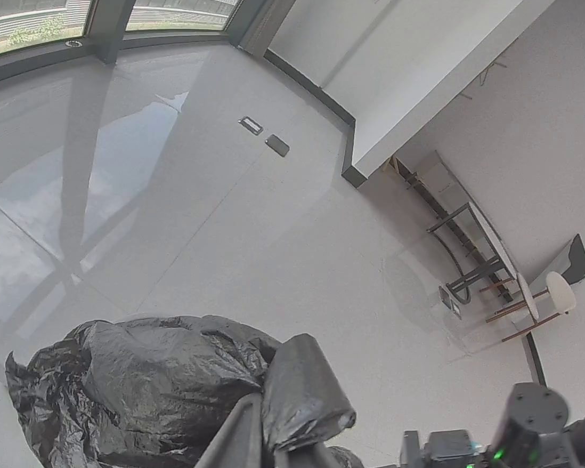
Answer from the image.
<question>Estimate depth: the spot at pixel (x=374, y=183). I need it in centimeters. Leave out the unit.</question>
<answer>204</answer>
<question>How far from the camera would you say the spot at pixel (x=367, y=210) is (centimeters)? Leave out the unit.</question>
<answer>163</answer>
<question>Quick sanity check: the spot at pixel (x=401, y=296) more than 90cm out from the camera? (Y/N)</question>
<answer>Y.</answer>
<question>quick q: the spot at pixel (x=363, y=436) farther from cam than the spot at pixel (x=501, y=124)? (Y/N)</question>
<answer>N.</answer>
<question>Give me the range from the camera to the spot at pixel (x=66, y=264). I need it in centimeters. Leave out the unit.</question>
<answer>47</answer>
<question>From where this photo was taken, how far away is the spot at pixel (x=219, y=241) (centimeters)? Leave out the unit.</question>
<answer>79</answer>
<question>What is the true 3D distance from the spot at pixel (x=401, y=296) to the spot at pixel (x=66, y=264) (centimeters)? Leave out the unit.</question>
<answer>135</answer>
